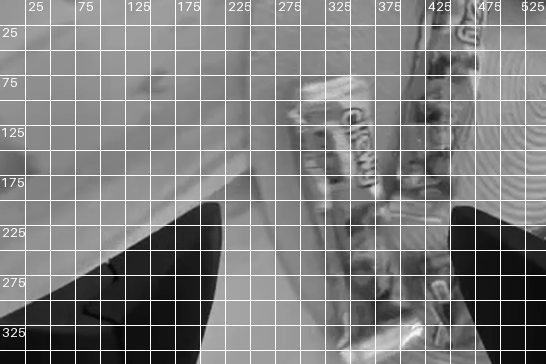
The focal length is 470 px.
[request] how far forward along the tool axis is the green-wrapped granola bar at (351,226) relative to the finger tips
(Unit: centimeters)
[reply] About 9.6 centimeters
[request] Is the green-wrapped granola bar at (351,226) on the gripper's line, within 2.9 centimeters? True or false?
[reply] False
